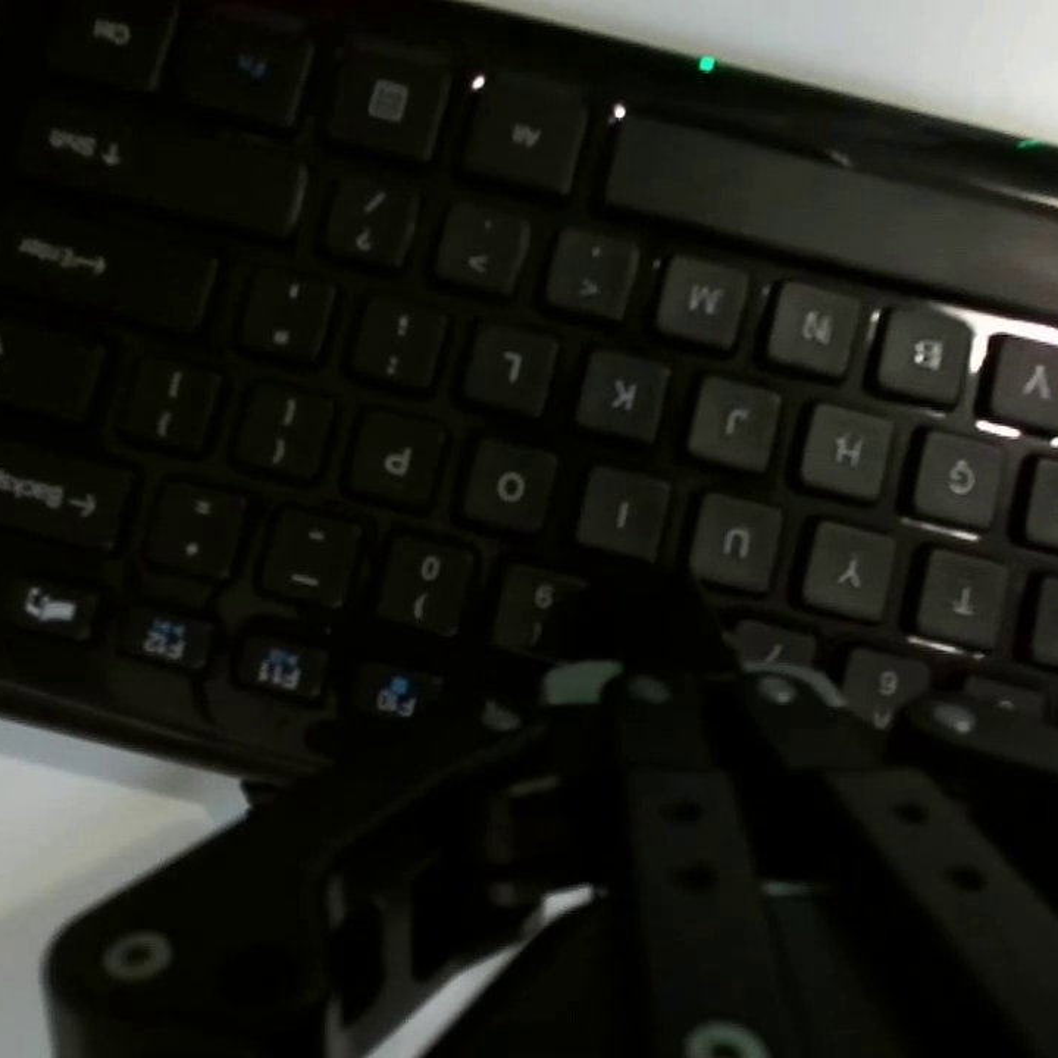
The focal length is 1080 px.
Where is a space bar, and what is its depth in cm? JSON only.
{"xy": [989, 252], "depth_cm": 18.0}
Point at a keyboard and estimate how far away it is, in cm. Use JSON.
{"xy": [127, 357], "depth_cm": 17.8}
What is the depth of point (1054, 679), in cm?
17.5
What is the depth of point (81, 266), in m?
0.18
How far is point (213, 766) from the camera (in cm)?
17.4
